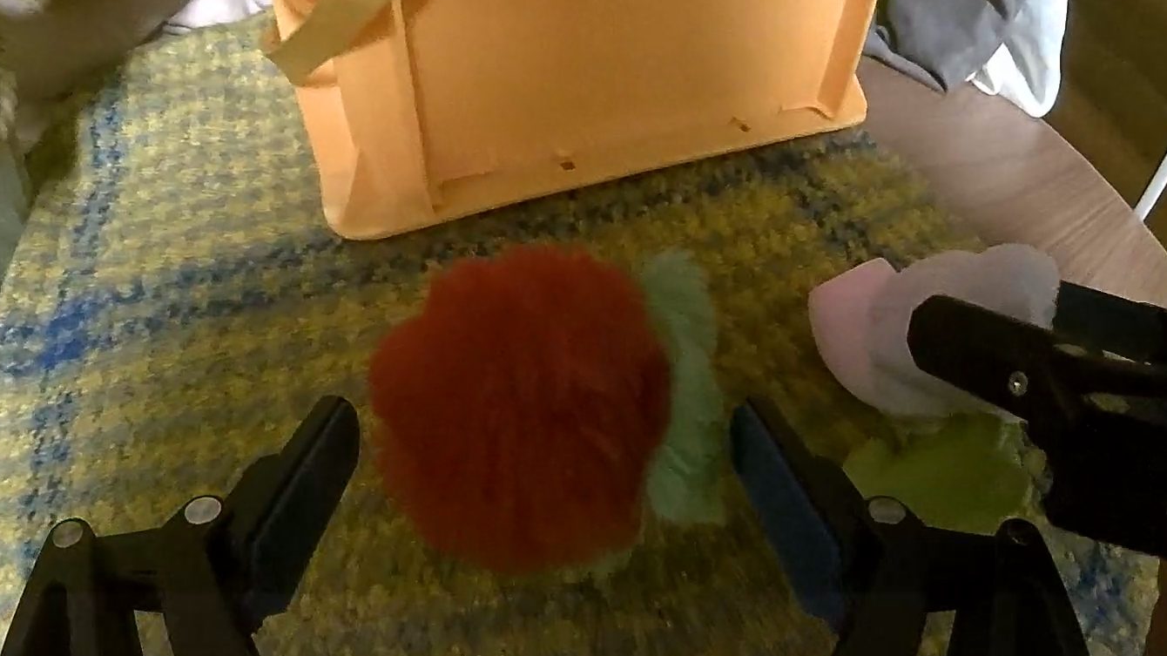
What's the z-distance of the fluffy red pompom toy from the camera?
The depth is 97 mm.

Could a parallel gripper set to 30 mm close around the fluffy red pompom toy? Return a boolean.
False

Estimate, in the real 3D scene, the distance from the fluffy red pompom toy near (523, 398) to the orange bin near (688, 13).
It comes to 162 mm.

